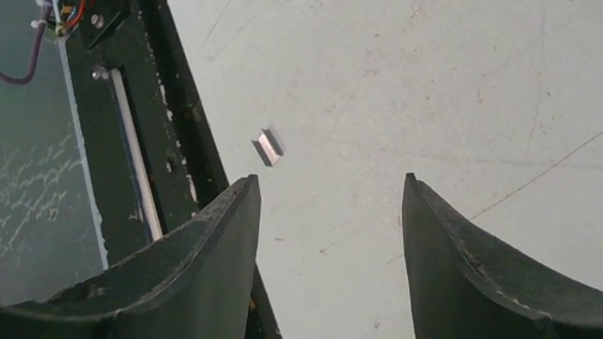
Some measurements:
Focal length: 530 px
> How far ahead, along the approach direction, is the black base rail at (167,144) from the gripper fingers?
19.7 centimeters
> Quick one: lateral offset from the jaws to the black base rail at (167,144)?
left by 14.2 centimeters
